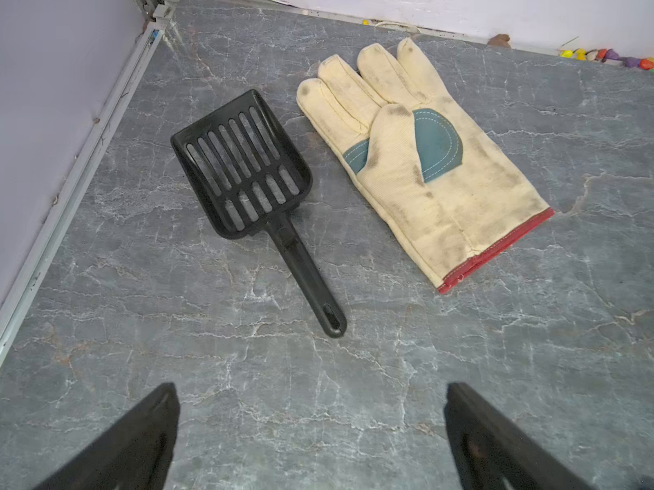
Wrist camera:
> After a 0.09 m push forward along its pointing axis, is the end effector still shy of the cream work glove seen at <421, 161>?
Yes.
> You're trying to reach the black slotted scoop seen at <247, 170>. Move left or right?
Left.
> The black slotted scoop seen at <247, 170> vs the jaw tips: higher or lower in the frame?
Higher.
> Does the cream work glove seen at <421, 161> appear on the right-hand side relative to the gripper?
Yes.
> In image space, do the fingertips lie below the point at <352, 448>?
No.
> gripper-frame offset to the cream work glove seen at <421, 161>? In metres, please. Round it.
Right 0.11 m, up 0.03 m and forward 0.21 m.
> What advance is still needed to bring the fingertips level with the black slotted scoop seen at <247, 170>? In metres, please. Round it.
0.22 m.
